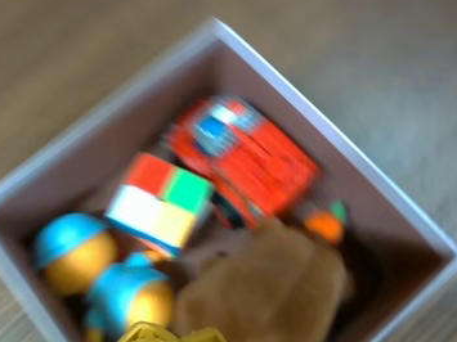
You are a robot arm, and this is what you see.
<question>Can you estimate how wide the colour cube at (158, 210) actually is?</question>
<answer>About 0.056 meters, judging by the image.</answer>
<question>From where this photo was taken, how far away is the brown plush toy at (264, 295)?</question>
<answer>About 0.230 meters from the camera.</answer>
